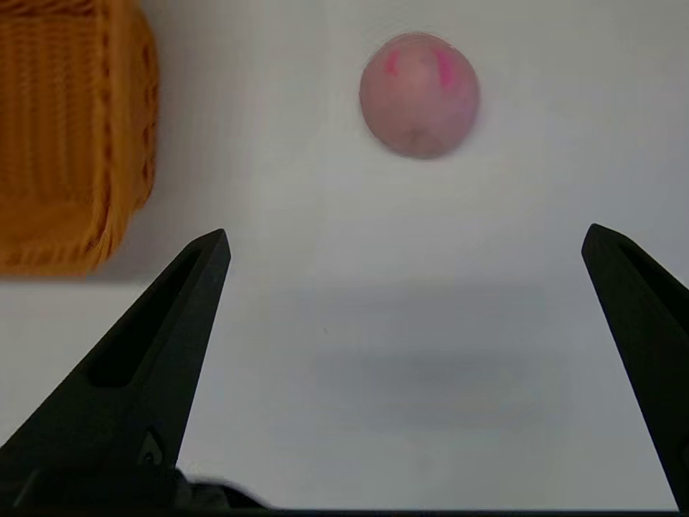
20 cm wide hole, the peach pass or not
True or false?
true

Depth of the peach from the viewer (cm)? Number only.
24.6

